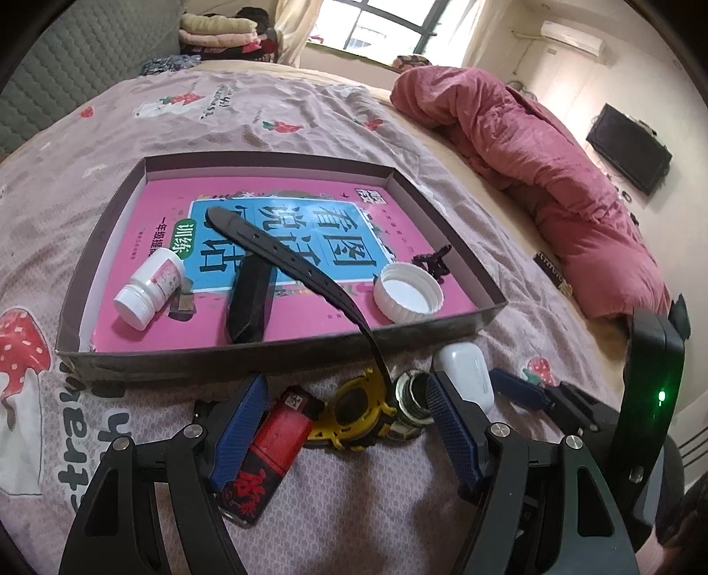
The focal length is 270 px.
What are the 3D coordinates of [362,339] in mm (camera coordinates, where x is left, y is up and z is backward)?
(-7, -19, -144)

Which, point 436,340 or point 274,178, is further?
point 274,178

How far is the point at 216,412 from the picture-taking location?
0.08 metres

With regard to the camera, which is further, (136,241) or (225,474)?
(136,241)

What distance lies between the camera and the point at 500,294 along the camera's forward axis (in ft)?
0.68

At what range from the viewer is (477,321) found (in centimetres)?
19.7

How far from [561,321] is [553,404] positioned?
8.16 inches

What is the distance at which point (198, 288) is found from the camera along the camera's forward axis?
0.16 meters

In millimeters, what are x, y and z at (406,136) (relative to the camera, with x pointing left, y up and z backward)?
(-118, 347, -485)

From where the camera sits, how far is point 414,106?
2.627 ft

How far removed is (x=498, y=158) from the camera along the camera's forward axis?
57.7cm

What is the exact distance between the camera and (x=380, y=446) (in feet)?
0.48

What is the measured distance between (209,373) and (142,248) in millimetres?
122

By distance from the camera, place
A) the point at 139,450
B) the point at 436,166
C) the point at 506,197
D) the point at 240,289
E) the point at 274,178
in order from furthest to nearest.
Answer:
the point at 506,197
the point at 436,166
the point at 274,178
the point at 240,289
the point at 139,450

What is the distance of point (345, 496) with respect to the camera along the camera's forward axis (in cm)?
12.0

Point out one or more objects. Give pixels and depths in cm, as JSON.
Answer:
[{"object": "red rectangular lighter", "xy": [266, 460], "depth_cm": 11.2}, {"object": "shallow grey cardboard tray", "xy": [282, 361], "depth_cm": 13.7}]

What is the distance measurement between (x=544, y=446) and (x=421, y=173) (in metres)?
0.47

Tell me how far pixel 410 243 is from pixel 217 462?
0.25 meters
